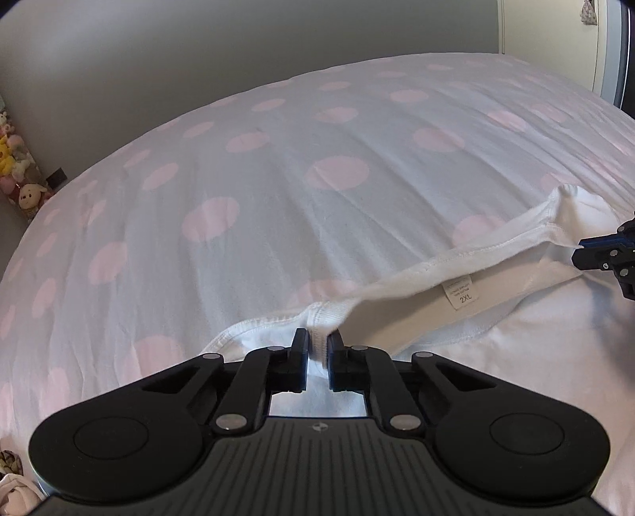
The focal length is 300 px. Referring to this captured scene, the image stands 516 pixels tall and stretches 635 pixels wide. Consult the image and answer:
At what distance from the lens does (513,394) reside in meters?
0.062

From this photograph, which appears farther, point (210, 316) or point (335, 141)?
point (335, 141)

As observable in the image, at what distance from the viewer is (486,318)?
0.554 ft

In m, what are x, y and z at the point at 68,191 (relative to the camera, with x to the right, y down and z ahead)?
(-0.651, -0.196, 0.551)

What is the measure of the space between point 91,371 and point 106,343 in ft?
0.106

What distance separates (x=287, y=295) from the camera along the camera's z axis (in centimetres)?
22.1

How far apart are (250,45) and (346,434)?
1539mm

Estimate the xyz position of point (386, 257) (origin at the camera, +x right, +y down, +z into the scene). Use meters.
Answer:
(0.052, -0.007, 0.225)

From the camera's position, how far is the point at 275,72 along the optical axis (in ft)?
4.049

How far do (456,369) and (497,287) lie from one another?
0.116 meters

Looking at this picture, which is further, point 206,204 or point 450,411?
point 206,204

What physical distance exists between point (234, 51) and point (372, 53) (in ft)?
2.355

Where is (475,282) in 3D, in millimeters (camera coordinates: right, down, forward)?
(102, 10, 175)

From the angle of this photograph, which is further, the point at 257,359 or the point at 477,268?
the point at 477,268

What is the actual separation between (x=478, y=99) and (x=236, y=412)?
567 millimetres

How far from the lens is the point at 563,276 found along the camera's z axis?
17.2 cm

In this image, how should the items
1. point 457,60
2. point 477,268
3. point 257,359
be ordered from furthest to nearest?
point 457,60, point 477,268, point 257,359

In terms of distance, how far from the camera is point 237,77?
1194 millimetres

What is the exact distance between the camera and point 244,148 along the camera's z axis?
1.321ft

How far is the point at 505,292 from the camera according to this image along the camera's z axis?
171 millimetres

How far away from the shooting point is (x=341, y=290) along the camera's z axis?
214 mm

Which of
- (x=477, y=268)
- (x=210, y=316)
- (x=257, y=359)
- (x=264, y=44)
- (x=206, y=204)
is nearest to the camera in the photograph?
(x=257, y=359)

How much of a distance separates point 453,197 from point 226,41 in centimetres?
138.0
